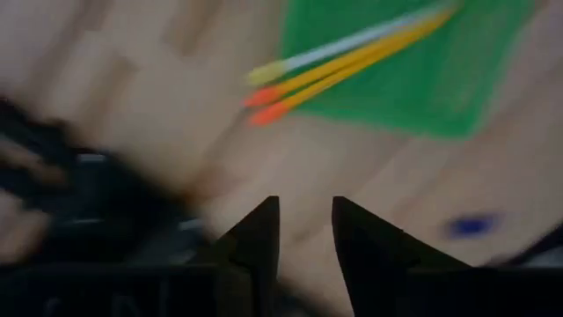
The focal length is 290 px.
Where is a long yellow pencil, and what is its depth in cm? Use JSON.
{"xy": [318, 74], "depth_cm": 19.5}
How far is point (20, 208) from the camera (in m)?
0.279
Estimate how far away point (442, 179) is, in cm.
28.5
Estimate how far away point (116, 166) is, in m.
0.268
